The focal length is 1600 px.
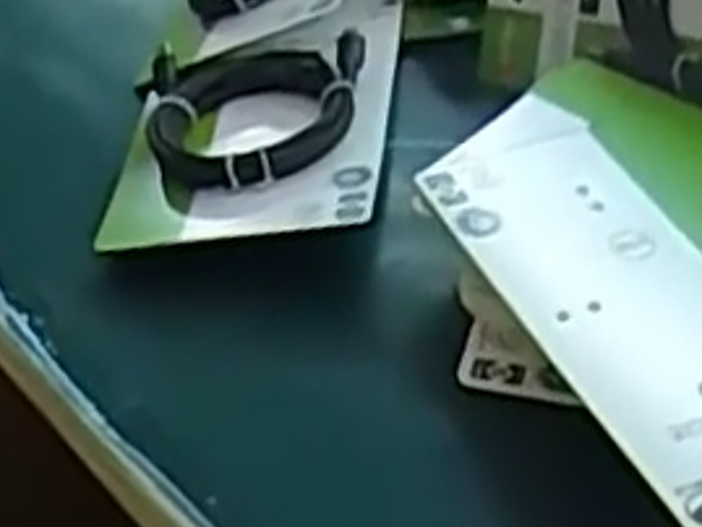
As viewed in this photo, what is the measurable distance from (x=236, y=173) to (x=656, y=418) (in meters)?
0.198

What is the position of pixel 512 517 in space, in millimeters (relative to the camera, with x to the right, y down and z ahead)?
(52, 81, 509)

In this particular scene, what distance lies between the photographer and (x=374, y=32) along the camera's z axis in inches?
26.06

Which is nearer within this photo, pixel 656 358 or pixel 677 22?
pixel 656 358

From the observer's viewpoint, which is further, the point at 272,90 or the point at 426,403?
the point at 272,90

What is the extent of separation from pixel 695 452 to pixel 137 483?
16.3 centimetres

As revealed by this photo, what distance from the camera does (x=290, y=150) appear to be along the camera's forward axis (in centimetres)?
59.4

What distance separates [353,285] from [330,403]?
5.5 centimetres

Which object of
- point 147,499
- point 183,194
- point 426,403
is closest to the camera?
point 147,499

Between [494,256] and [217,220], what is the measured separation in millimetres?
107

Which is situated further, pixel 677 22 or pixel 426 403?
pixel 677 22

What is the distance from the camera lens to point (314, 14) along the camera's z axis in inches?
25.91

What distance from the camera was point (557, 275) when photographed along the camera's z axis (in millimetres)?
510

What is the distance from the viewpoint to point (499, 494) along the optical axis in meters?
0.513

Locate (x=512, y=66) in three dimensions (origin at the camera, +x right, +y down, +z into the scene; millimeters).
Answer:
(66, -81, 656)

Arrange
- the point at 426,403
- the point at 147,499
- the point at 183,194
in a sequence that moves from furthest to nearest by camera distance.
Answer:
the point at 183,194 > the point at 426,403 > the point at 147,499

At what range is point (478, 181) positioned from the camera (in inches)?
21.58

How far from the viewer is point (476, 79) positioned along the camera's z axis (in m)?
0.666

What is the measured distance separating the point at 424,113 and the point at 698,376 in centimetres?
23.4

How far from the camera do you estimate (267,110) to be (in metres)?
0.618

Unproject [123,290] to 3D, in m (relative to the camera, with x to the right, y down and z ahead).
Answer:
(-0.083, 0.010, 0.583)

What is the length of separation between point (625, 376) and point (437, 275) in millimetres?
109

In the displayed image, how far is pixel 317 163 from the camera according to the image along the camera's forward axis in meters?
0.589
